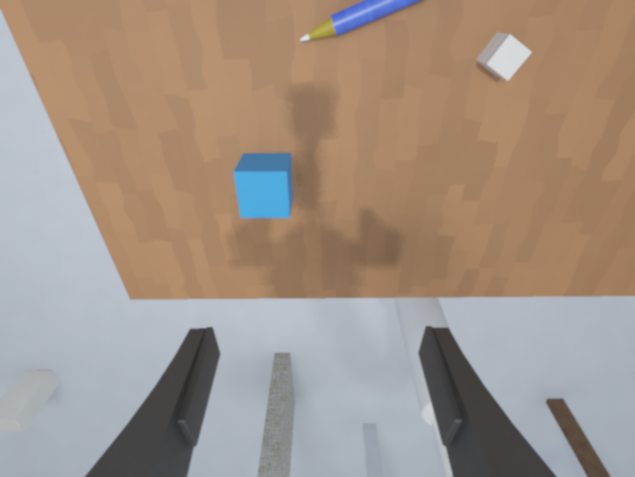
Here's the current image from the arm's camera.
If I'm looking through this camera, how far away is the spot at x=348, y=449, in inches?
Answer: 95 inches.
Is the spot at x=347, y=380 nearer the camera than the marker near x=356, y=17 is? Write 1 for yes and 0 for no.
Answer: 0
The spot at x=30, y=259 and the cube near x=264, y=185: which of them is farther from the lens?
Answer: The spot at x=30, y=259.
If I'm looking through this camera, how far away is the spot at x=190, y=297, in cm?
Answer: 43 centimetres.
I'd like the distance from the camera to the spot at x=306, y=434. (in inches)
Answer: 91 inches.
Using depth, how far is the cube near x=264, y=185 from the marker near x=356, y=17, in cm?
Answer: 14 centimetres.
